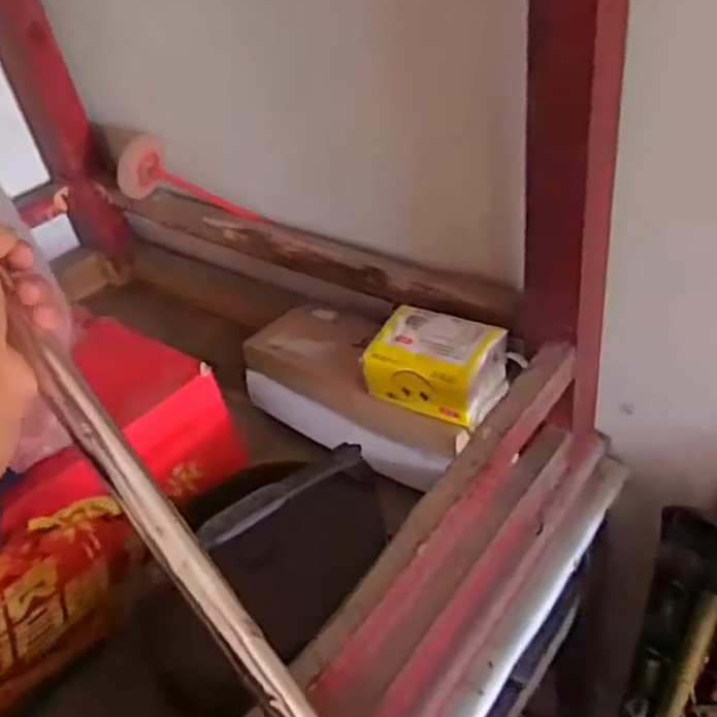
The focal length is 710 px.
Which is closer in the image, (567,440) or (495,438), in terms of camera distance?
(495,438)

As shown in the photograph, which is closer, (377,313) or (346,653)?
(346,653)

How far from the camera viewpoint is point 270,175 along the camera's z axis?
98.6 cm

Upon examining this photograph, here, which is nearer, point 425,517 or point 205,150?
point 425,517

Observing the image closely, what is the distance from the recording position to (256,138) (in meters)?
0.98

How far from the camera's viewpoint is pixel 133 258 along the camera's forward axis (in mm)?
1238

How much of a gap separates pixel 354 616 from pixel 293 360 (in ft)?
1.32

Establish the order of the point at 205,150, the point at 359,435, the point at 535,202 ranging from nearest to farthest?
1. the point at 535,202
2. the point at 359,435
3. the point at 205,150

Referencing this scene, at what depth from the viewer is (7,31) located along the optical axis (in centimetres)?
106.6

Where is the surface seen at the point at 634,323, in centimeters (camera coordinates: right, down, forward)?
(32.5, -4.1, 80.0)

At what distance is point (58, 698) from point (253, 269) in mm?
586

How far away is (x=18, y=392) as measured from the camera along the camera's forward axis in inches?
14.32

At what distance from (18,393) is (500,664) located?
0.50 m

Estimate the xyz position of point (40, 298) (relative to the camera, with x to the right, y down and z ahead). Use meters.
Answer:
(-0.162, -0.031, 0.389)

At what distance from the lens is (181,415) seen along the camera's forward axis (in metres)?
0.69

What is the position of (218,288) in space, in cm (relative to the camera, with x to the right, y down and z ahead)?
(-20.5, -10.4, 109.3)

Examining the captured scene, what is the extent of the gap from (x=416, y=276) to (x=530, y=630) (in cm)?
43.1

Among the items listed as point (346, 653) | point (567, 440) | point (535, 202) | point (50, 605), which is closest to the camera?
point (346, 653)

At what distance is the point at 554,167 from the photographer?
0.56 meters

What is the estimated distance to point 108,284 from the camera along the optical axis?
1.26m

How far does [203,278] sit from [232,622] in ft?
2.61

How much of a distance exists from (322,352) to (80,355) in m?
0.32

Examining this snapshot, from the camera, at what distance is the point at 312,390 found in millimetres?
853
